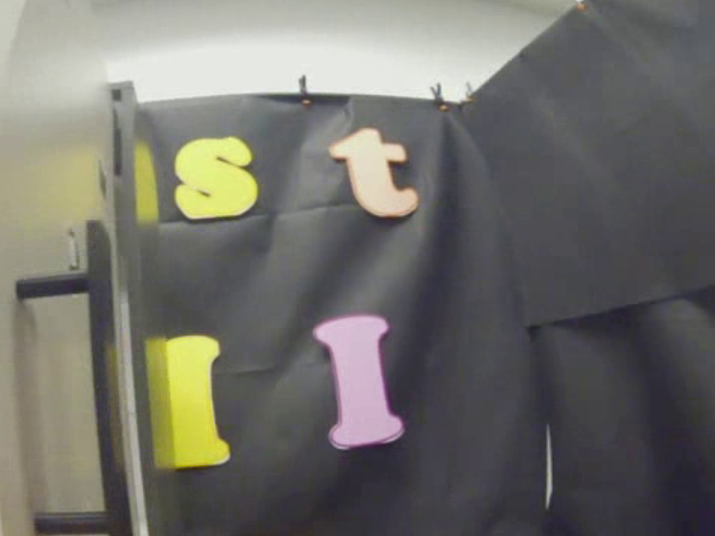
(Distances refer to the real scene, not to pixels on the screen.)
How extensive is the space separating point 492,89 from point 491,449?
3.121 feet

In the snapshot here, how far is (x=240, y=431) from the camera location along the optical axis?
2.883 ft

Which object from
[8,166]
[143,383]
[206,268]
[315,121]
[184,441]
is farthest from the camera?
[315,121]

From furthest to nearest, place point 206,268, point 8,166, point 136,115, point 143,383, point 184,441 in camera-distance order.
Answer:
point 206,268 > point 184,441 > point 136,115 > point 143,383 > point 8,166

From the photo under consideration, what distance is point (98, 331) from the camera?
132mm

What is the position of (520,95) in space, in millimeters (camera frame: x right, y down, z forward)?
(411, -470, 1041)

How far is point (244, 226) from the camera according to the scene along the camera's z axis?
1.05 meters

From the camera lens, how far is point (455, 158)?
3.962 ft

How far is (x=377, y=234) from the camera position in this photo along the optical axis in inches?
43.11

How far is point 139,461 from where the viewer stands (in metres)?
0.39

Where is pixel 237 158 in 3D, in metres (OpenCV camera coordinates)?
(-0.267, -0.303, 1.110)

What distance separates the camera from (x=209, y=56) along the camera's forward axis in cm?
131.1

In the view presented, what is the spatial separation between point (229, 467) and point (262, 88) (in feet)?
3.60

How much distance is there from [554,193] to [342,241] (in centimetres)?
49.1

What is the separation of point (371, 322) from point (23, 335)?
0.88 meters

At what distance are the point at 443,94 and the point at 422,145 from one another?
26.3 centimetres

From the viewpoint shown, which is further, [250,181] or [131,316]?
[250,181]

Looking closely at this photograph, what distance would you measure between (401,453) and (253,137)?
89.5 centimetres

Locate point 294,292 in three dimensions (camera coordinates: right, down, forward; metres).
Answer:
(-0.133, 0.060, 1.009)

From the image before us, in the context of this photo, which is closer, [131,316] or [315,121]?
[131,316]

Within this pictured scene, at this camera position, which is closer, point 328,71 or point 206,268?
point 206,268

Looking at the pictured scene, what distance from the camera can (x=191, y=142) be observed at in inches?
43.54

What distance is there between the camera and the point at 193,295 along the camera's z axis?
959mm
